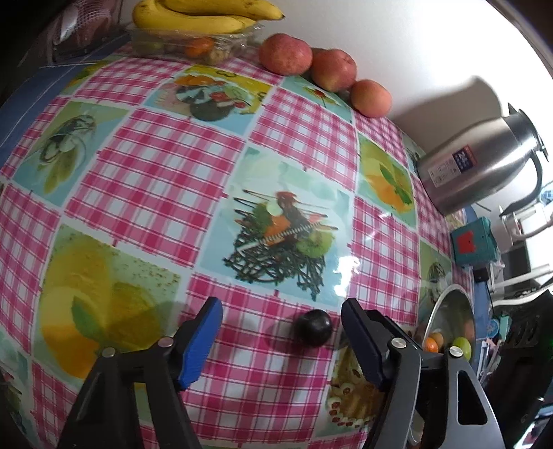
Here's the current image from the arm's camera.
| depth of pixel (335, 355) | 15 centimeters. |
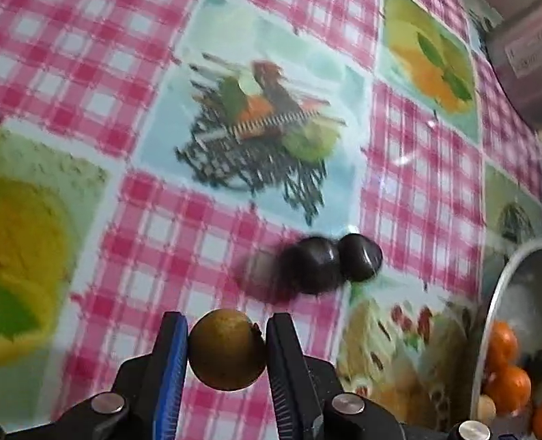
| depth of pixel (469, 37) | 35 centimeters. |
